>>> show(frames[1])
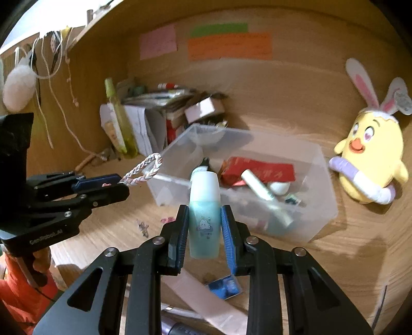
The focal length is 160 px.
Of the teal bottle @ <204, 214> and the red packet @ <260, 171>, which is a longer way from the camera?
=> The red packet.
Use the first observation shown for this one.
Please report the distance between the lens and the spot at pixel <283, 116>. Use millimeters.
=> 321 mm.
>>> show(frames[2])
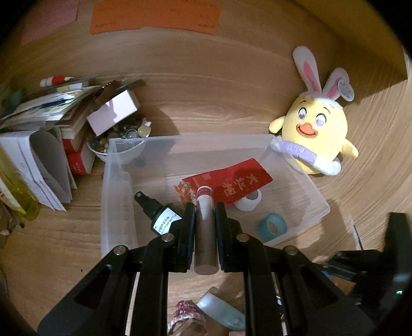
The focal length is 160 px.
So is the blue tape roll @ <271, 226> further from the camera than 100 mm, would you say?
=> Yes.
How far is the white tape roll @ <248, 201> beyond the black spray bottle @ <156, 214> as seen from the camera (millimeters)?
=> 56 mm.
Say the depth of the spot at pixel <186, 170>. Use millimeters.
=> 247 mm.
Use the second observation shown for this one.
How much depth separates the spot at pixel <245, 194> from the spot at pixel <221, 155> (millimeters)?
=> 40 mm.
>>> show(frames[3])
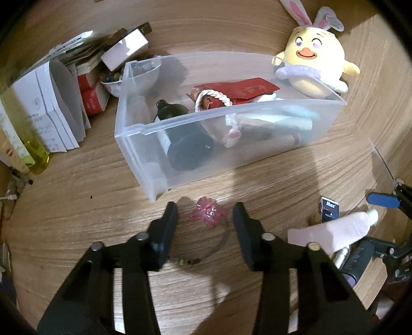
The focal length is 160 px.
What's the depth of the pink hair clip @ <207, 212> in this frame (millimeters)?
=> 126 mm.
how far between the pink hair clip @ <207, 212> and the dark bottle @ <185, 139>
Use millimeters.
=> 64 mm.
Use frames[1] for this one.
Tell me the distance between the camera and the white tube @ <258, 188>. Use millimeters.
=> 220 mm.
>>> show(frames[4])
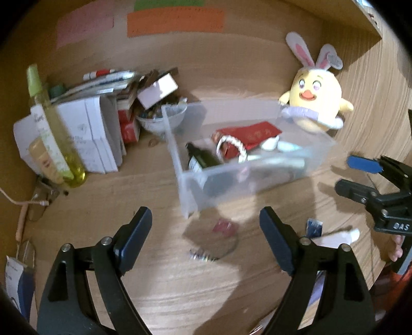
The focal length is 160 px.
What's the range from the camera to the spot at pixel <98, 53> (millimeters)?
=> 208 mm.
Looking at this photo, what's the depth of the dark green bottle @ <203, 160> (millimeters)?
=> 219 mm.
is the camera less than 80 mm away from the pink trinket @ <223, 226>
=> No.
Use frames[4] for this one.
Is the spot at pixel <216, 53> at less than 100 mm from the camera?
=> No.
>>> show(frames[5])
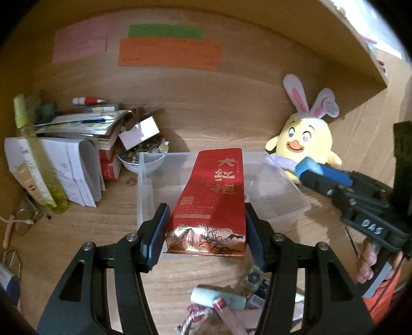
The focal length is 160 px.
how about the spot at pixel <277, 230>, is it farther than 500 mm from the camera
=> No.
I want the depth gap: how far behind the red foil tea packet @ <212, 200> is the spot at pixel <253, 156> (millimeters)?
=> 202 mm.
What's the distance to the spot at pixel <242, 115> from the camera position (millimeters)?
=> 369 mm.
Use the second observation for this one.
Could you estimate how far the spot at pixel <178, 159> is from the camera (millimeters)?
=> 225 mm.
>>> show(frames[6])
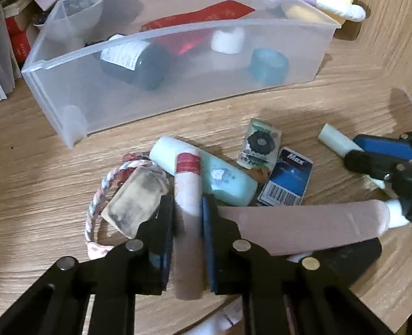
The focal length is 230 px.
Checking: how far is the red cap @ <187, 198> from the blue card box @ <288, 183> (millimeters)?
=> 69 mm.
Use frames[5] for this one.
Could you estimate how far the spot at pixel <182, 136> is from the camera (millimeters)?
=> 367 mm.
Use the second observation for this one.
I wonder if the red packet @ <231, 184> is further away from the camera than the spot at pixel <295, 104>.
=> No.
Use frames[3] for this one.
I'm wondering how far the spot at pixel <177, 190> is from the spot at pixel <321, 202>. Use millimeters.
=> 144 mm.
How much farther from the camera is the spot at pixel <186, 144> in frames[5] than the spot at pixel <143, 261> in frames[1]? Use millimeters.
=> 323 mm.
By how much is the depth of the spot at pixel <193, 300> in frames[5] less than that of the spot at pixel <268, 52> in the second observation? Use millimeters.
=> 86 mm.
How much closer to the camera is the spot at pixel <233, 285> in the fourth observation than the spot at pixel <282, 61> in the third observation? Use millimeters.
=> 89 mm.
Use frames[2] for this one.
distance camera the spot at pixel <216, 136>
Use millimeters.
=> 217 mm.
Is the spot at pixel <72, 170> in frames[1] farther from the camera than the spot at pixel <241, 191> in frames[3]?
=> Yes.
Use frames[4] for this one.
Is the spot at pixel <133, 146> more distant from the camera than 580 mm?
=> No.
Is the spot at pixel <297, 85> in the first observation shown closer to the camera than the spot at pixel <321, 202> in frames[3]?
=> No.
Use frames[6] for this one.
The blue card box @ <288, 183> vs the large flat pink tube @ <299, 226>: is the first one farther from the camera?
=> Yes.
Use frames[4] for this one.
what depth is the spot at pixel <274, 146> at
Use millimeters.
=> 271 mm.
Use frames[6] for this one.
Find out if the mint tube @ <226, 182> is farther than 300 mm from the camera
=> No.
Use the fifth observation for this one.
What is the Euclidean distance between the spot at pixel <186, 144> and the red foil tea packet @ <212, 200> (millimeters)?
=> 283 mm.
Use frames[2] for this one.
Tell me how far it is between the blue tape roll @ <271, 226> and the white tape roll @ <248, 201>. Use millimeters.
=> 51 mm.
